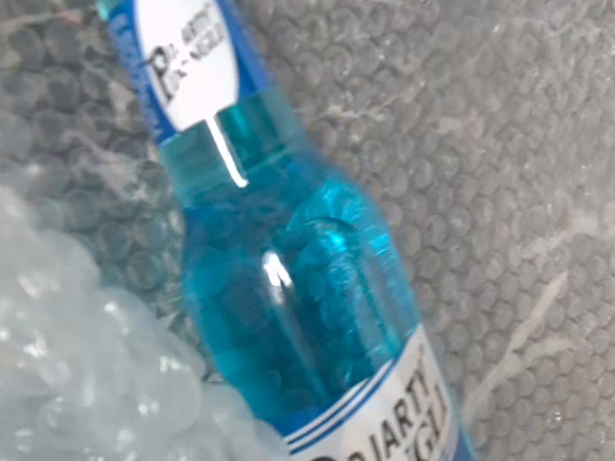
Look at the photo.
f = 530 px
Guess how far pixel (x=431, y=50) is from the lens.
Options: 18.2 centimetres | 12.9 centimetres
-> 18.2 centimetres
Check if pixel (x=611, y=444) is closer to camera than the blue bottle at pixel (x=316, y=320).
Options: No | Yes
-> No
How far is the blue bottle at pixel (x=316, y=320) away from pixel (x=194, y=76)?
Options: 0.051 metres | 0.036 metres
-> 0.051 metres
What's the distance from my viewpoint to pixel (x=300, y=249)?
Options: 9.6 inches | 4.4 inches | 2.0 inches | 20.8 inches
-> 4.4 inches
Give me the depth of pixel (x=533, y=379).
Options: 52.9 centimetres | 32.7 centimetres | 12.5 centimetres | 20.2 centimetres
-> 20.2 centimetres
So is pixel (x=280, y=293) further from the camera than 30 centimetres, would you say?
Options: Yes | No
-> No
